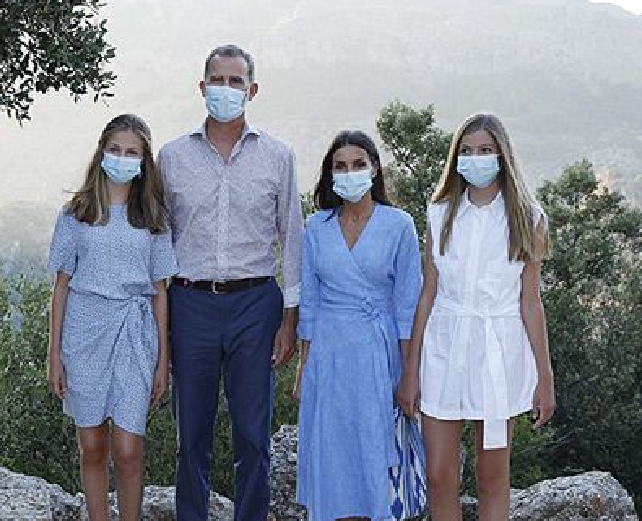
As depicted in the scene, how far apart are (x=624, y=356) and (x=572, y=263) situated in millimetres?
2578

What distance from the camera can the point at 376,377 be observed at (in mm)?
4762

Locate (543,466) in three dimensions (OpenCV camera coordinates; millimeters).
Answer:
(3501, 3250, 17517)

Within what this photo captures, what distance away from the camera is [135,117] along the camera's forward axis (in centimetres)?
489

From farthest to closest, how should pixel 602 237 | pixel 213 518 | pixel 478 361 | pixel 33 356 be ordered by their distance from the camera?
pixel 602 237, pixel 33 356, pixel 213 518, pixel 478 361

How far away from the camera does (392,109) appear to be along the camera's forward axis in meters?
20.4

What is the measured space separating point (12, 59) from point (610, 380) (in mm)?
13467

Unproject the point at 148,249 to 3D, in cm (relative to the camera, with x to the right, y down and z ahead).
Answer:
(-75, -5, 483)

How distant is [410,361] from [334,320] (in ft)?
1.24

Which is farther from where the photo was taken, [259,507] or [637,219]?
[637,219]

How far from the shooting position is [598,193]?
73.6 ft

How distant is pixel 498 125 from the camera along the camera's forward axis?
459 centimetres

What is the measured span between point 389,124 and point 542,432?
6.45 meters

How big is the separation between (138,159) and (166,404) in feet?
31.2

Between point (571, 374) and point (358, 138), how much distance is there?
14.8 metres

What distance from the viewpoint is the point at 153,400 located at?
4.95 meters

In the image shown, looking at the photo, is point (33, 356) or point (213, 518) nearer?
point (213, 518)

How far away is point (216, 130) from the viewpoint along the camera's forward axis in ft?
16.4

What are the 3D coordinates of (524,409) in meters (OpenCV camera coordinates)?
(0.82, 0.61, 4.51)

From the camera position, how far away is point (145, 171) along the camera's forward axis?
487cm

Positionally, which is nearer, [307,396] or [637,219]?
[307,396]

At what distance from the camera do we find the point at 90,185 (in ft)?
15.9

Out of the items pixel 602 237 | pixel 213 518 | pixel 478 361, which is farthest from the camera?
pixel 602 237
